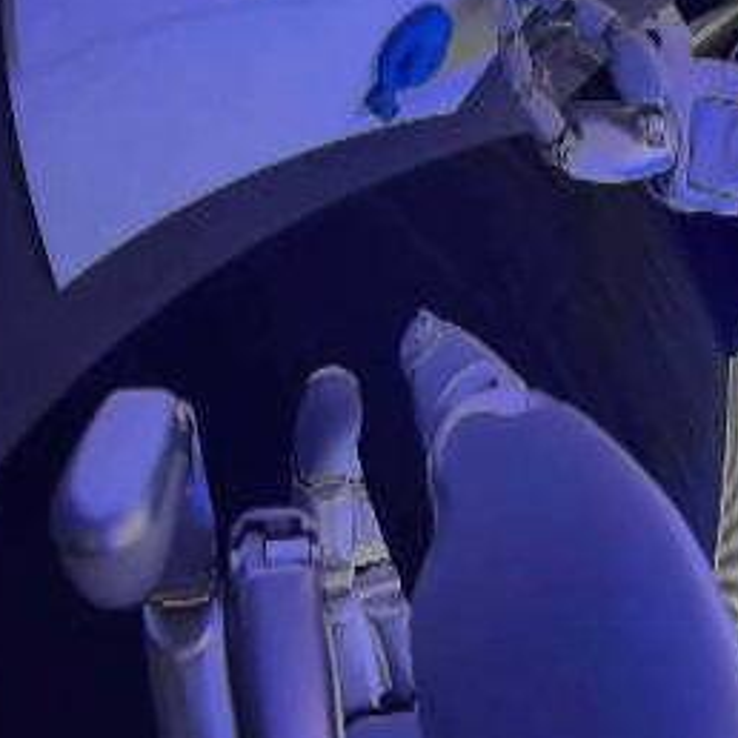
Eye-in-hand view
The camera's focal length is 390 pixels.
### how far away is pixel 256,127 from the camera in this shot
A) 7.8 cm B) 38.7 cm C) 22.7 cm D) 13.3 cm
C)

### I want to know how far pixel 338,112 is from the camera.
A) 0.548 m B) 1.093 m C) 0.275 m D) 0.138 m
C)

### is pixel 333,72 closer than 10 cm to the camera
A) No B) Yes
A)

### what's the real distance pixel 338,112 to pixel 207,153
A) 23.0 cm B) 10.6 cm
B)

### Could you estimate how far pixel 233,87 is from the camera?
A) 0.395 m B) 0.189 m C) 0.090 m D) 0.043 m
B)

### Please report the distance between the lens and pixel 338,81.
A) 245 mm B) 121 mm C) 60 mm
A)

